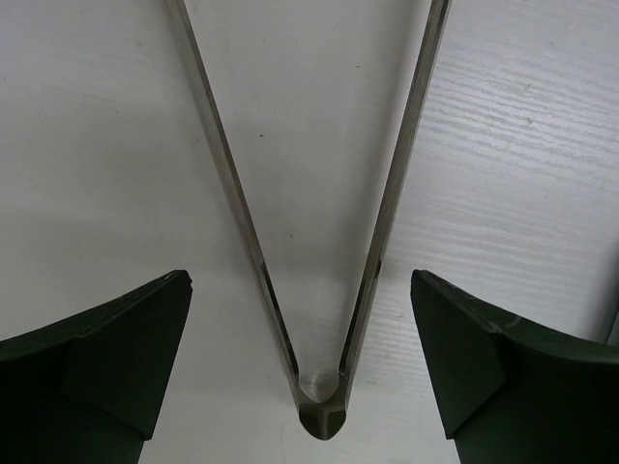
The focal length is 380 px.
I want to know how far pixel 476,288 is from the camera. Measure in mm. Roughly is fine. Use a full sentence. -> In camera coordinates, pixel 476,288 has a depth of 169 mm.
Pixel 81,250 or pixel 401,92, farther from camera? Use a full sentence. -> When pixel 81,250 and pixel 401,92 are compared by camera distance, the farther is pixel 81,250.
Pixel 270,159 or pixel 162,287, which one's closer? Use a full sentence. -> The nearer to the camera, of pixel 162,287 and pixel 270,159, is pixel 162,287.
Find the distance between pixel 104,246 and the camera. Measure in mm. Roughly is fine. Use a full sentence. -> The distance between the lens and pixel 104,246 is 173 mm.
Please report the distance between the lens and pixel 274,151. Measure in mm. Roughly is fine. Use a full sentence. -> From the look of it, pixel 274,151 is 159 mm from the camera.
